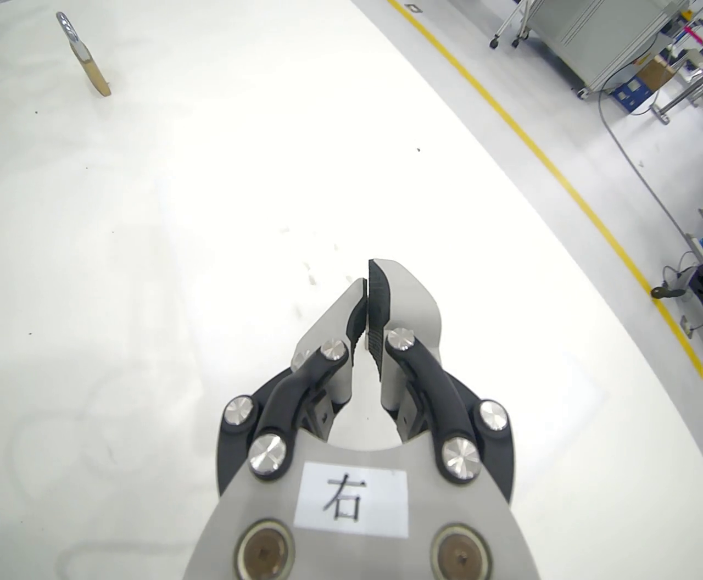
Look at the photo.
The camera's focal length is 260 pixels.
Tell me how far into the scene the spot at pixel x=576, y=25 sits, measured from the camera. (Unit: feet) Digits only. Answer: 6.1
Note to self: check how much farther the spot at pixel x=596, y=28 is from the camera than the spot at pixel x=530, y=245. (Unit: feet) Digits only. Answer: 4.9
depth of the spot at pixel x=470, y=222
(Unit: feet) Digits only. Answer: 0.8
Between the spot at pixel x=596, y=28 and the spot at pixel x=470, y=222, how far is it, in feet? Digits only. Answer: 9.8
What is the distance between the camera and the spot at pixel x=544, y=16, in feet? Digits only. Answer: 6.5
